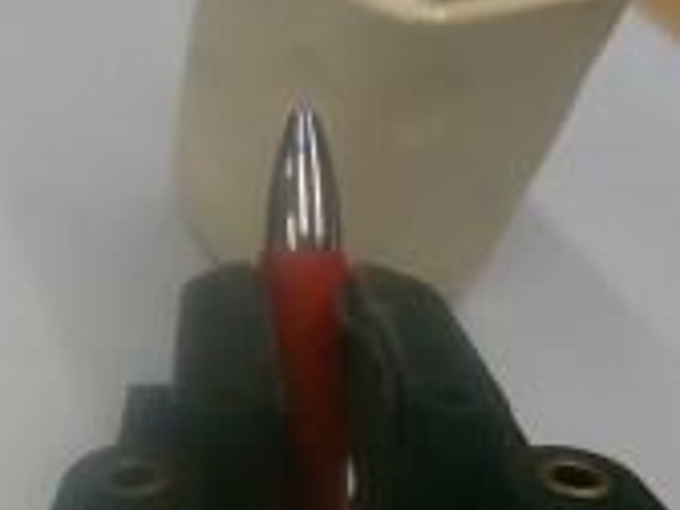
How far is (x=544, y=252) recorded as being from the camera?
305 millimetres

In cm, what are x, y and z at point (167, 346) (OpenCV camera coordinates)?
(-4.7, 2.5, 23.7)

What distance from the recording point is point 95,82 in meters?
0.31

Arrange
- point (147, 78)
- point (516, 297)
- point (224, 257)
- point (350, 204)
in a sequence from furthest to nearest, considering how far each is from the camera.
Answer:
point (147, 78) → point (516, 297) → point (224, 257) → point (350, 204)

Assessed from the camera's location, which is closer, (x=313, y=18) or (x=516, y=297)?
(x=313, y=18)

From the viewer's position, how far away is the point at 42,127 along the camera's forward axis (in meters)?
0.29

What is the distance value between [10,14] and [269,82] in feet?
0.57

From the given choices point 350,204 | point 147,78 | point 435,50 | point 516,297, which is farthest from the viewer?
point 147,78

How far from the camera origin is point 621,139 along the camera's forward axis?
0.36 metres

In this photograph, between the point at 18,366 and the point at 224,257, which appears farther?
the point at 224,257

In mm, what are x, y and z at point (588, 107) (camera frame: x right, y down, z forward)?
(99, -59, 375)

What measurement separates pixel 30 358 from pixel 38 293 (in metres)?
0.02

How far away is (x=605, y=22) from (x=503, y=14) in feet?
0.12

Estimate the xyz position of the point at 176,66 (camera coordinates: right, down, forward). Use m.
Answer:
(-0.062, -0.070, 0.329)

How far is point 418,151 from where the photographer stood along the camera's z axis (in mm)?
198

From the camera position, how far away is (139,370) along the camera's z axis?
0.23 metres

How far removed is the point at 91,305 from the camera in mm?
241

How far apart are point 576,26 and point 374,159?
2.04 inches

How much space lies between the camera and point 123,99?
12.16 inches

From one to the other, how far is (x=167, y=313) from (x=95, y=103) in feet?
0.32

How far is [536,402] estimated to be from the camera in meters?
0.26

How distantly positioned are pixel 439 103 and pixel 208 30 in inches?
2.57

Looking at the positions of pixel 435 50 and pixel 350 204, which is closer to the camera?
pixel 435 50
